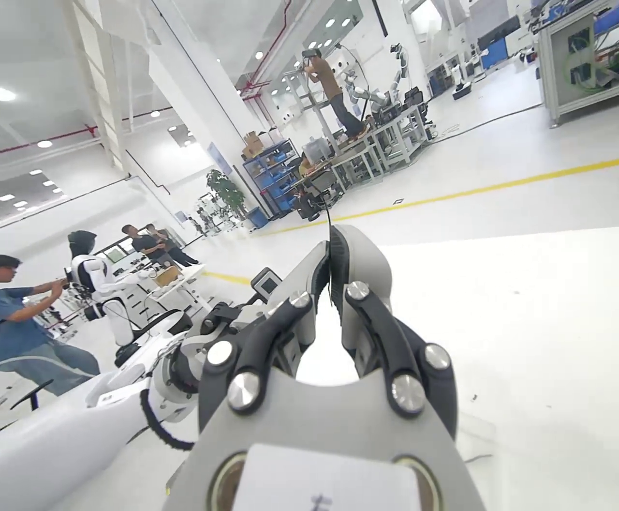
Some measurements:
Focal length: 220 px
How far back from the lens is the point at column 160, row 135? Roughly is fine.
about 596 centimetres
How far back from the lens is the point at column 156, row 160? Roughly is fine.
about 599 centimetres
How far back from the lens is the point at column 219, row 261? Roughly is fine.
about 475 centimetres
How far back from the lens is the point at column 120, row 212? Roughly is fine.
about 563 centimetres
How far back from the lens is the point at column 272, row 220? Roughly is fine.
about 565 centimetres
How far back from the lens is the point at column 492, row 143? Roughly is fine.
about 280 centimetres
